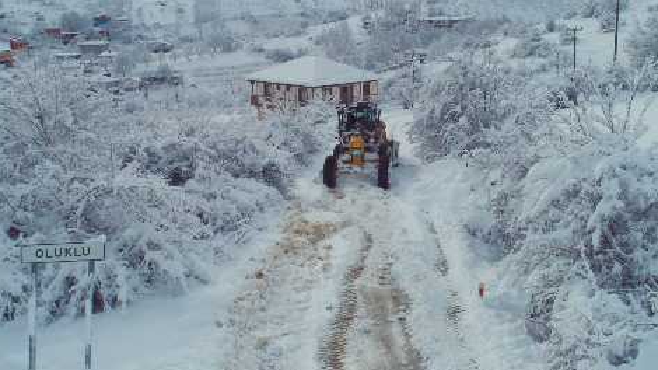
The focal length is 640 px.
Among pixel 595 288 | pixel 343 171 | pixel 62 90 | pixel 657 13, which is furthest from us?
pixel 657 13

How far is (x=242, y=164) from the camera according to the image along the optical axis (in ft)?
61.4

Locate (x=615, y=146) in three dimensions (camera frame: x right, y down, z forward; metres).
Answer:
(4.32, -0.58, 9.38)

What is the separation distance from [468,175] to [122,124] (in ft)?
31.8

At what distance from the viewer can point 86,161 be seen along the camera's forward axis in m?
12.3

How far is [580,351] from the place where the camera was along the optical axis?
327 inches

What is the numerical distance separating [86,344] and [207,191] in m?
7.00

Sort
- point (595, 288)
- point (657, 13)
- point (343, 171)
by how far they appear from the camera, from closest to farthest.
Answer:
point (595, 288)
point (343, 171)
point (657, 13)

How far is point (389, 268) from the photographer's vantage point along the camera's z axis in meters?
13.5

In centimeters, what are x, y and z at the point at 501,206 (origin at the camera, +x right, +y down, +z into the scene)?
(384, 48, 1402)

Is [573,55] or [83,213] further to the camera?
[573,55]

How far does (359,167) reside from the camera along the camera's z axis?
2027cm

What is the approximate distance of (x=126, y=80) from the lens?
46.4 metres

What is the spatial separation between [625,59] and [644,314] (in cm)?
3056

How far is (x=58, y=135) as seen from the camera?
41.3 feet

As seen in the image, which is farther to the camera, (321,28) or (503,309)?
(321,28)

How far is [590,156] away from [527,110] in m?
6.68

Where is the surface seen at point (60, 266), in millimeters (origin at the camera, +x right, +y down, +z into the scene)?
(-4420, 1343, 10968)

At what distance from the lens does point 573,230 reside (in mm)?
9508

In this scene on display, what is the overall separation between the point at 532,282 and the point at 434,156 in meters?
12.8

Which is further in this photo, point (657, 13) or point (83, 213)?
point (657, 13)

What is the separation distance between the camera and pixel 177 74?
176 feet

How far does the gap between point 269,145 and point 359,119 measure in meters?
3.90
